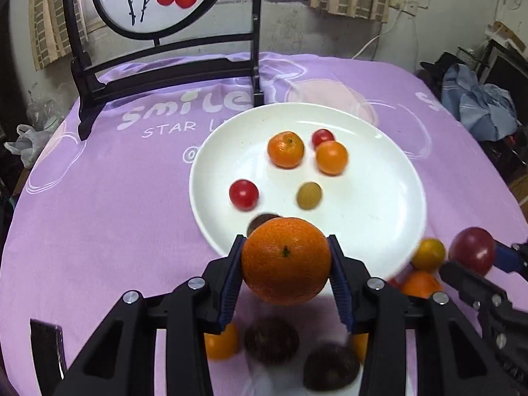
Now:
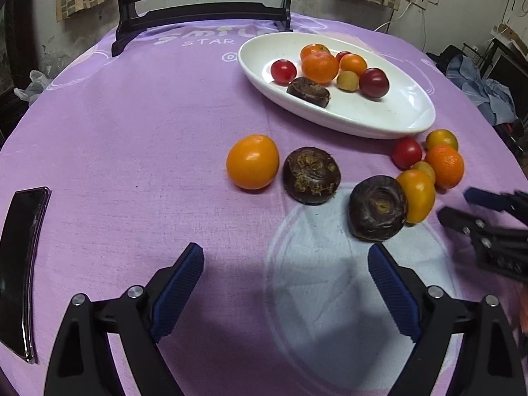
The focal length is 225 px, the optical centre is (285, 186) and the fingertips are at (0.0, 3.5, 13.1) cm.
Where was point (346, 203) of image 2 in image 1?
[303, 366]
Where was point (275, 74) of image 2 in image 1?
[234, 199]
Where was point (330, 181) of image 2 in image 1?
[288, 351]
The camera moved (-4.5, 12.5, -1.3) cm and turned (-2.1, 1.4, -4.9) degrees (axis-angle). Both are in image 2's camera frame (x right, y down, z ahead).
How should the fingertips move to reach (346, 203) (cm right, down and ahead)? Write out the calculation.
In image 1: (303, 366)
Lens distortion: too large to triangulate
Estimated depth ≈ 16.4 cm
Right of the camera ≈ 4.6 cm
Down from the camera ≈ 1.3 cm
Offset = (right, down, depth) - fingertips = (4.6, 1.3, 16.4) - (0.0, 3.5, 13.1) = (4.6, -2.2, 3.3) cm
Between the fingers? no
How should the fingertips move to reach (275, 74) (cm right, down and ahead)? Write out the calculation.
In image 1: (234, 199)
Lens distortion: too large to triangulate
Estimated depth ≈ 22.5 cm
Right of the camera ≈ -1.0 cm
Down from the camera ≈ -12.3 cm
Offset = (right, down, depth) - fingertips = (-1.0, -12.3, 22.5) - (0.0, 3.5, 13.1) = (-1.0, -15.8, 9.4) cm
Between the fingers? no
